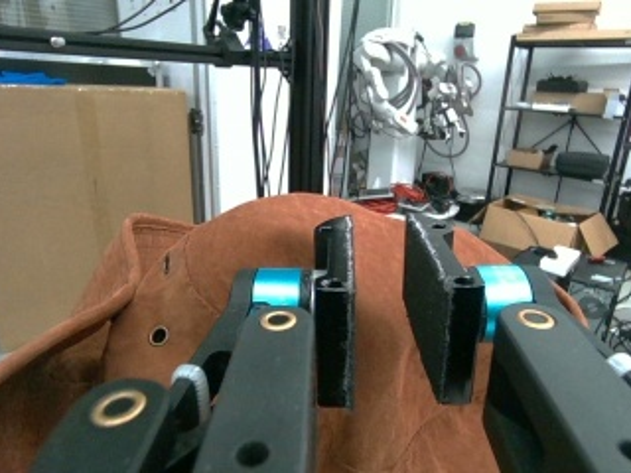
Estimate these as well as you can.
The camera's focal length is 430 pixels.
The hat at column 154, row 296 — depth? No need to be exact.
0.2 metres
Kindly provide the distance between the hat at column 154, row 296 and pixel column 434, row 58. No need to be exact.
3.2 metres
Depth reading at pixel column 24, row 219? No need to be exact.
1.5 metres
Estimate depth: pixel column 541, row 83. No need to be exact.
2.8 metres
Find the distance between pixel column 513, row 48 and the camera. No need to be exact.
2.7 metres
In this picture, how far from the camera is pixel column 273, row 60? No need to be exact.
1.1 metres
